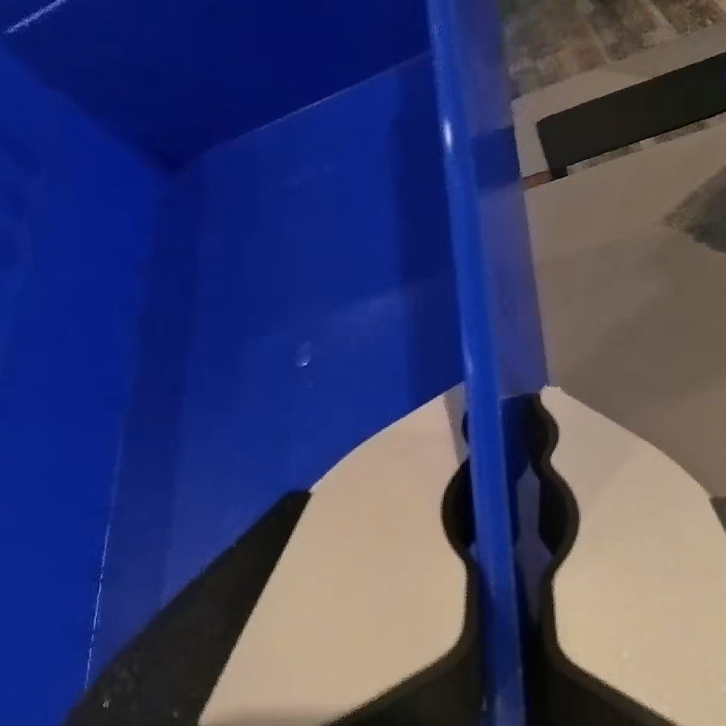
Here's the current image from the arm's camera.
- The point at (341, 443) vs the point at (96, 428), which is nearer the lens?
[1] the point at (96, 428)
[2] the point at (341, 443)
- 2
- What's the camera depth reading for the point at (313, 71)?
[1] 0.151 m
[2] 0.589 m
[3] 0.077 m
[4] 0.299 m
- 4
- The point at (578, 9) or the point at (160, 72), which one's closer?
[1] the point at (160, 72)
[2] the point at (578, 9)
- 1
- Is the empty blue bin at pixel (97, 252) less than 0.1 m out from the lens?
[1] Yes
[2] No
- 2
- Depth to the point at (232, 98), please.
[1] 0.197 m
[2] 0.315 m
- 2
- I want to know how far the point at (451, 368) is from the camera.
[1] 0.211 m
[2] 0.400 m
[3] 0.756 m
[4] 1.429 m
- 1
